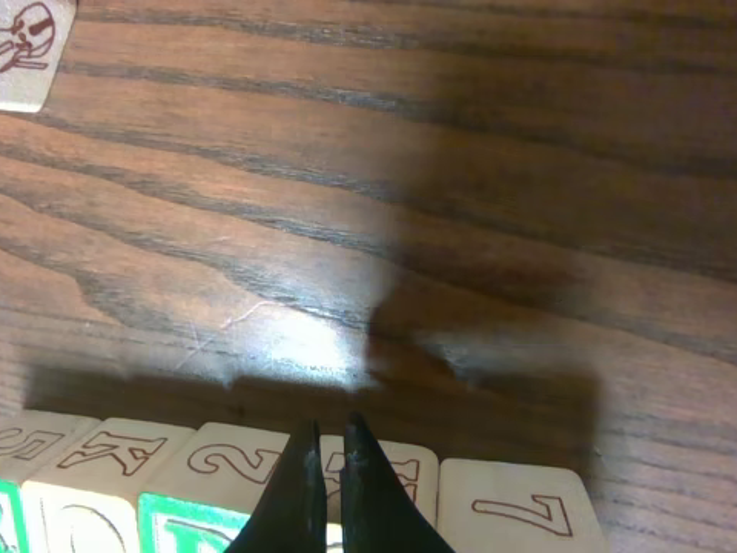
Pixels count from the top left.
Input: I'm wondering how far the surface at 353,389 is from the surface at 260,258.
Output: approximately 3.8 cm
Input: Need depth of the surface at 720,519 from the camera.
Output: approximately 11.1 cm
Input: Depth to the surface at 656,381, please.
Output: approximately 10.7 cm
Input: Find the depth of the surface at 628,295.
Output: approximately 10.5 cm
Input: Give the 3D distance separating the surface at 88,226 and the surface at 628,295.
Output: approximately 12.6 cm
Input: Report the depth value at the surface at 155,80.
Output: approximately 11.1 cm
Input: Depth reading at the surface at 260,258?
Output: approximately 11.6 cm
